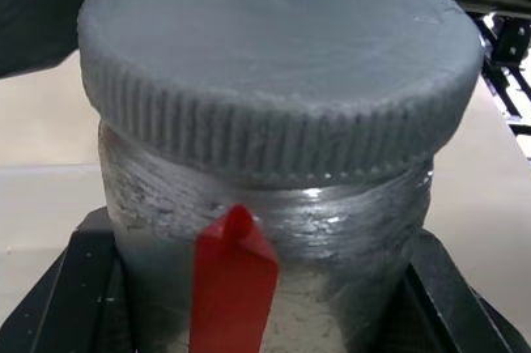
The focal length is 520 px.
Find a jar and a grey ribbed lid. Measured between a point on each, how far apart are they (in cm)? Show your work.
Jar: pixel (298, 60), depth ≈ 5.5 cm
Grey ribbed lid: pixel (356, 54), depth ≈ 5.7 cm
Offset in the image plane ≈ 0.7 cm
Depth offset = 5.7 - 5.5 = 0.2 cm
Total distance = sqrt(offset in the image plane^2 + depth offset^2) = sqrt(0.7^2 + 0.2^2) = 0.7 cm
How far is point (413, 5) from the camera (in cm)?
6.5
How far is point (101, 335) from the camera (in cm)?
6.1
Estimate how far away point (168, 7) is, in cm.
6.2
